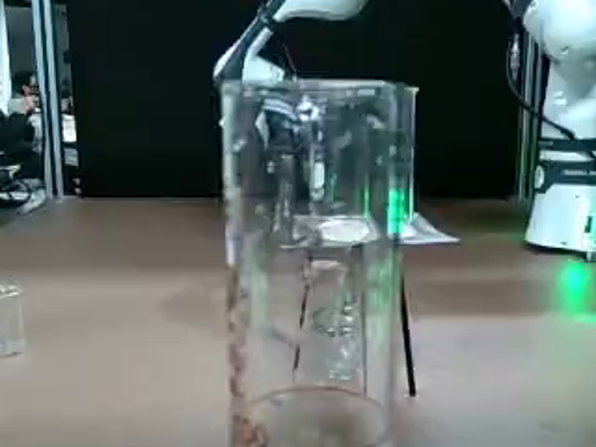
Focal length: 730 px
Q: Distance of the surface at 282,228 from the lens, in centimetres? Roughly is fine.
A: It's roughly 12 centimetres from the lens.
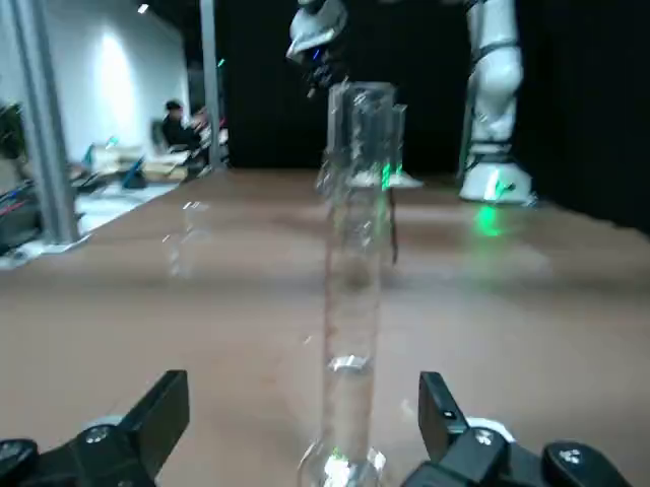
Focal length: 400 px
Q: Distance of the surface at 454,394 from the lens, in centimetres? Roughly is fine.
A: It's roughly 34 centimetres from the lens.
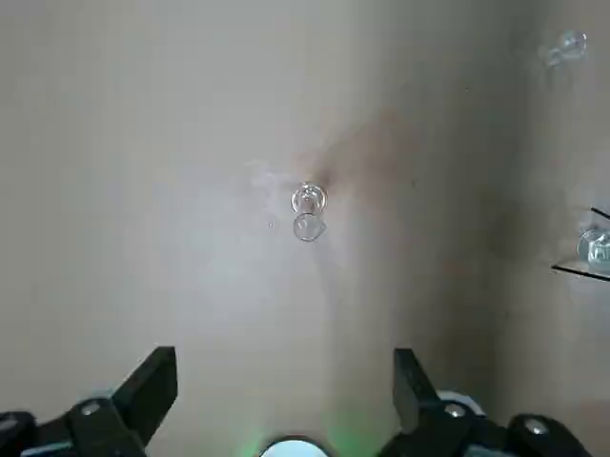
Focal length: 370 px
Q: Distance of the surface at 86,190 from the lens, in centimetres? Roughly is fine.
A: It's roughly 61 centimetres from the lens.
